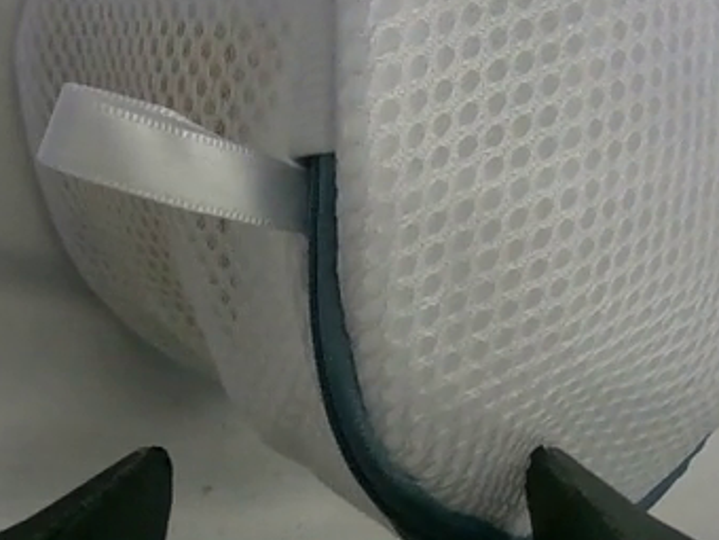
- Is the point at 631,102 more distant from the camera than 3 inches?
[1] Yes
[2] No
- 1
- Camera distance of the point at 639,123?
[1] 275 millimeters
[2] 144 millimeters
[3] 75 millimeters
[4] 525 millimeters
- 2
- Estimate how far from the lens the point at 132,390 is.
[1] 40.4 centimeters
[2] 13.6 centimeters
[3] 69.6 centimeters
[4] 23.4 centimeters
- 4
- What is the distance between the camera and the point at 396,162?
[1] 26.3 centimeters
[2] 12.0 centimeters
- 2
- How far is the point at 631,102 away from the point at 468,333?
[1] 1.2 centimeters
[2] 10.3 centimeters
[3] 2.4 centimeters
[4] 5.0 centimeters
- 4
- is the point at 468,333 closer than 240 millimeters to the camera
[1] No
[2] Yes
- 2
